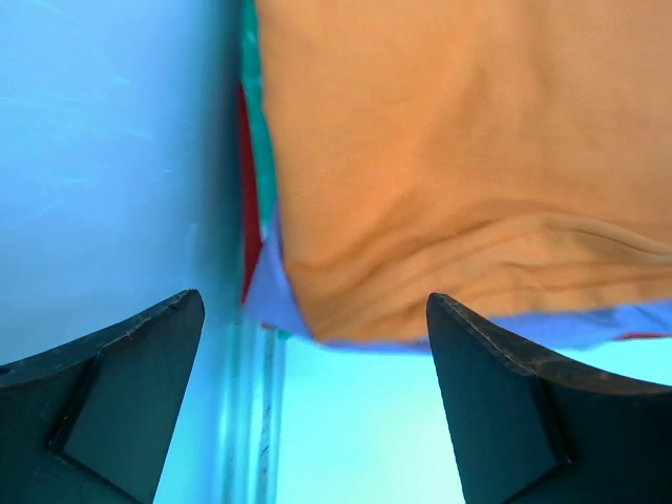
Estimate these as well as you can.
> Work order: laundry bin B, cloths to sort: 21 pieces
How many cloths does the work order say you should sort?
21 pieces.
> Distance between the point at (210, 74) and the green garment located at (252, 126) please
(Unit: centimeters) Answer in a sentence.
The 3D distance between the point at (210, 74) and the green garment located at (252, 126) comes to 4.1 cm.
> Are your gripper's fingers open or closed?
Open.
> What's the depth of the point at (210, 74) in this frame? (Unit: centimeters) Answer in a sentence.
The point at (210, 74) appears at a camera distance of 26.6 cm.
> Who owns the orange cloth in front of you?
Can't tell from the photo.
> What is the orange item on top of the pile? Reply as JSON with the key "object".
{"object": "piece of fabric"}
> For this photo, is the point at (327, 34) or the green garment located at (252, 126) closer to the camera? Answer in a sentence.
In the depth comparison of the point at (327, 34) and the green garment located at (252, 126), the closer one is the point at (327, 34).
